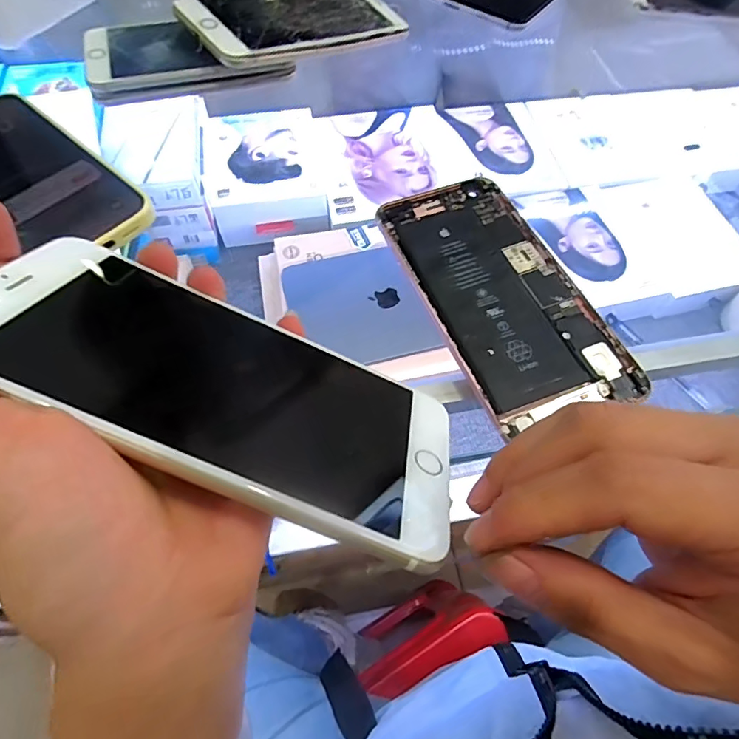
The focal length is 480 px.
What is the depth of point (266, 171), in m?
0.594
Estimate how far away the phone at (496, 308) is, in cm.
25.0
